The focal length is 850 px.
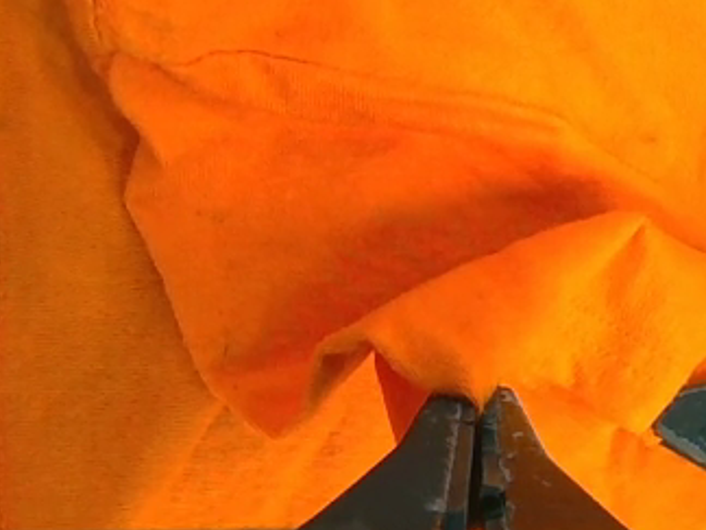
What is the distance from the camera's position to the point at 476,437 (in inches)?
4.59

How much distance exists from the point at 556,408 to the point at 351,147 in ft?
0.257

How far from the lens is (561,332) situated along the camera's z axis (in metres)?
0.183

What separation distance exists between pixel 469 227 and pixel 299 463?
0.060 m

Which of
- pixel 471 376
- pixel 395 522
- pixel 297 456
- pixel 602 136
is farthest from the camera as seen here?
pixel 602 136

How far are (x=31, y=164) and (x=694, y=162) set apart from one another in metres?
0.162

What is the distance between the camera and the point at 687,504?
23.4 centimetres

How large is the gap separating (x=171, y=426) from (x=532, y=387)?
3.05 inches

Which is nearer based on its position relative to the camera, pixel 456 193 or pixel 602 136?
pixel 456 193

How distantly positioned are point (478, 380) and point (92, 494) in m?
0.070

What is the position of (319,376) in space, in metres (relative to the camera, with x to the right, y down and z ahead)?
(-0.006, 0.021, 0.161)

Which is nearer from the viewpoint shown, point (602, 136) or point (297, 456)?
point (297, 456)

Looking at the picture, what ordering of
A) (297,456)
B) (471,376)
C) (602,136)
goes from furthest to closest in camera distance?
(602,136) > (297,456) > (471,376)

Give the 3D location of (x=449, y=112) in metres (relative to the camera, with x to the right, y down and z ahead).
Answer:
(0.020, -0.031, 0.172)

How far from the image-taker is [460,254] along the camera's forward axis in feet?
0.596

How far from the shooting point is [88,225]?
15.2 centimetres

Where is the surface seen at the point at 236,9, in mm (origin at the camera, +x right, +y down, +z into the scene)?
(-20, -44, 154)

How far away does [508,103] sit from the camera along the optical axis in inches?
7.00

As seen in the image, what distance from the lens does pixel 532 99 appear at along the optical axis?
184 mm

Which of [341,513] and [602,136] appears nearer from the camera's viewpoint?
[341,513]

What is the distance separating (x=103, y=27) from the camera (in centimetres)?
14.4

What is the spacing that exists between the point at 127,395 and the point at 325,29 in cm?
7.5

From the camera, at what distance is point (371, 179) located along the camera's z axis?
17.1cm
